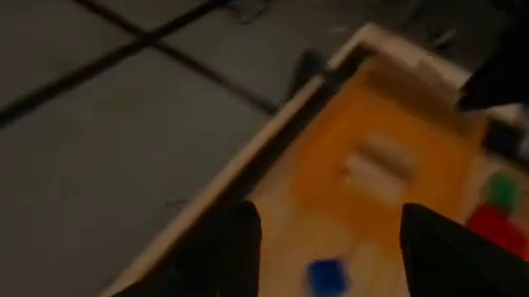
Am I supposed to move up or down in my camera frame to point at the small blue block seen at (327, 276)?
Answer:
Down.
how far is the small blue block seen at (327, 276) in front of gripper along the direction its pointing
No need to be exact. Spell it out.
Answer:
Twenty-five centimetres.
